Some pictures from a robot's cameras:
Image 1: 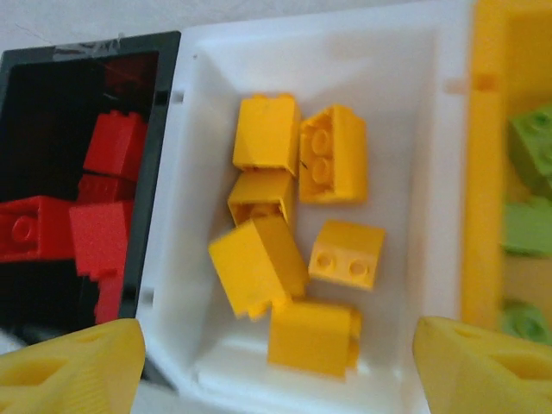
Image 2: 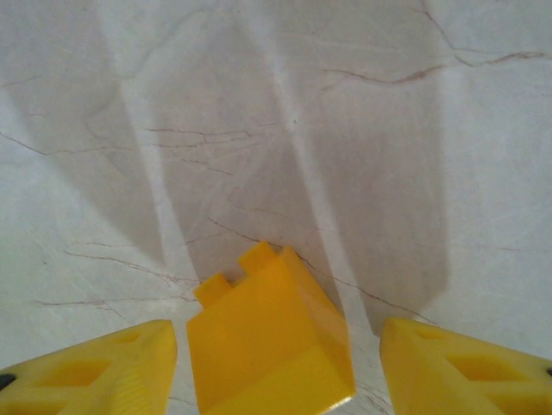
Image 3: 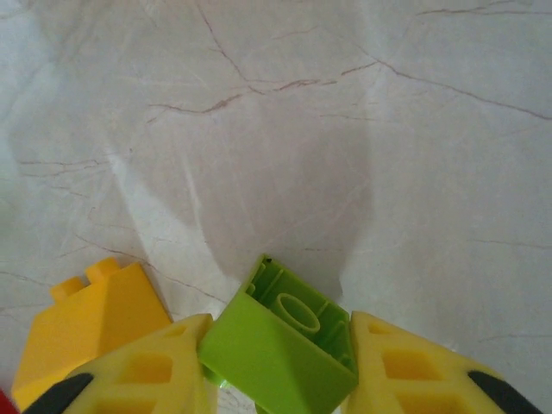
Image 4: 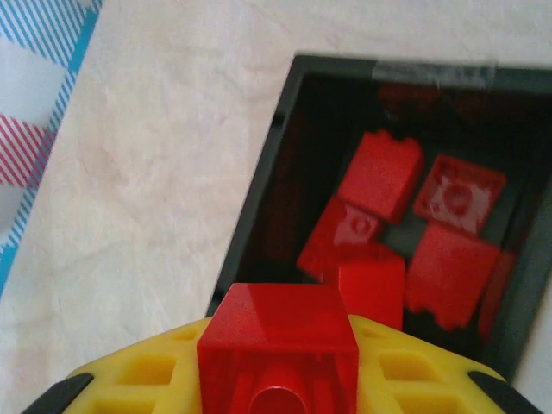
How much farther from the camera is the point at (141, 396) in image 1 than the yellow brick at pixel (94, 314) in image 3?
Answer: 0.132 metres
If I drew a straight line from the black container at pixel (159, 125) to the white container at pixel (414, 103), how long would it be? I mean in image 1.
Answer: 0.127 metres
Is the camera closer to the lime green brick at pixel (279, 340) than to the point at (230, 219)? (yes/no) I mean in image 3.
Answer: Yes
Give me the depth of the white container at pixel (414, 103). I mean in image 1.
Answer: 0.173 metres
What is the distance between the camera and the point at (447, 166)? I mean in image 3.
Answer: 0.091 metres
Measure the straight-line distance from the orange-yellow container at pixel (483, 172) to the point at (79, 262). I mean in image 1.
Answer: 0.201 metres
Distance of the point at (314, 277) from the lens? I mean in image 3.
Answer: 0.102 metres
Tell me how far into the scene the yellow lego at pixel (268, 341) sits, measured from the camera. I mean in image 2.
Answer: 0.069 metres
